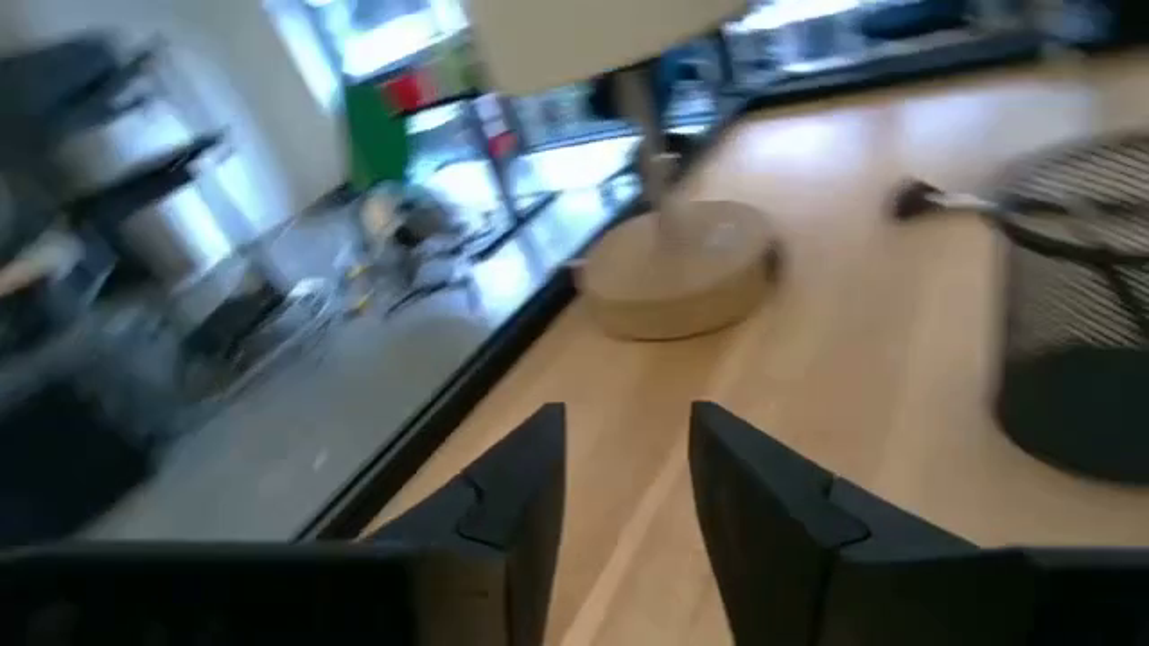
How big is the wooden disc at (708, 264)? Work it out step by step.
Physical size: about 13.4 cm
Endpoints: (583, 300), (780, 244)
Size in the image = sqrt((780 - 583)^2 + (300 - 244)^2) = 205 px
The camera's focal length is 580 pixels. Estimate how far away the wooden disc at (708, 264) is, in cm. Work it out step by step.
Depth = focal length * physical size / size in the image = 580 * 13.4 / 205 = 37.9 cm
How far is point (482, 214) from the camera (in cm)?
360.7
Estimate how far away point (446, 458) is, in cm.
35.5
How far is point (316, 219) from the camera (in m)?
4.225
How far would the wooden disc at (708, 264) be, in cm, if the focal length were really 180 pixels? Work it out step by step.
Depth = focal length * physical size / size in the image = 180 * 13.4 / 205 = 11.8 cm
